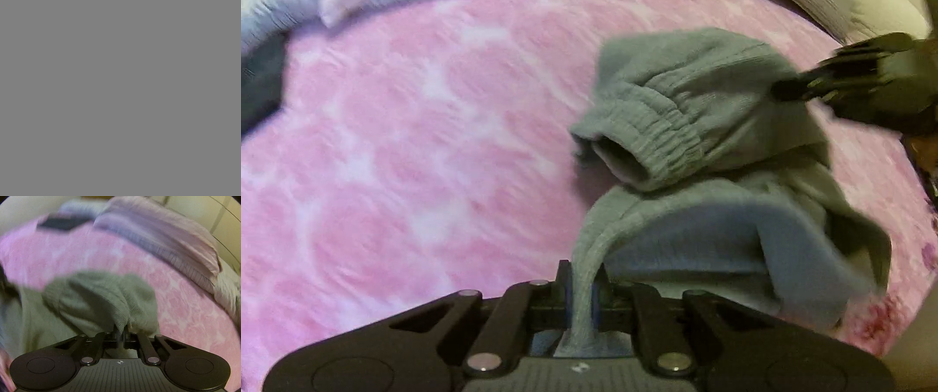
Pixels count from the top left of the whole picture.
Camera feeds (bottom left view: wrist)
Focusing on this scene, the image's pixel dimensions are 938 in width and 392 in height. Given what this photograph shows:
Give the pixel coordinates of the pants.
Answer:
(93, 298)

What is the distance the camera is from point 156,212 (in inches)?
16.31

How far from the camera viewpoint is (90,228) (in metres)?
0.641

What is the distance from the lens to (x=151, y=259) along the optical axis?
547mm

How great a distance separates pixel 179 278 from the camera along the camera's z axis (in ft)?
1.673

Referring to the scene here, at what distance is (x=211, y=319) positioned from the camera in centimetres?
40.8

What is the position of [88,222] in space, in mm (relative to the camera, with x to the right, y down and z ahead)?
(-260, -593, 677)

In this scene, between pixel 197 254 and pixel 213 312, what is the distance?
0.307 metres

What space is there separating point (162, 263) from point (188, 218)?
12.20 inches

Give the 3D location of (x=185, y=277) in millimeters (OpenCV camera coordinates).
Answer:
(331, -118, 513)

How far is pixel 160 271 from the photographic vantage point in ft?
1.672

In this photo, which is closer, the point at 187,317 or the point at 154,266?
the point at 187,317

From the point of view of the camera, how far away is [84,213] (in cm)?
63.6

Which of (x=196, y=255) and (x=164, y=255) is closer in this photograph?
(x=196, y=255)

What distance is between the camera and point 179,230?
0.383m

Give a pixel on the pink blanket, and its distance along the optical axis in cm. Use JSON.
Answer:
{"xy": [188, 316], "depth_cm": 38.9}

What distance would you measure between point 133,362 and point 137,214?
624mm

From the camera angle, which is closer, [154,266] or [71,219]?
[154,266]

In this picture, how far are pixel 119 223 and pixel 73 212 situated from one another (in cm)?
52.8
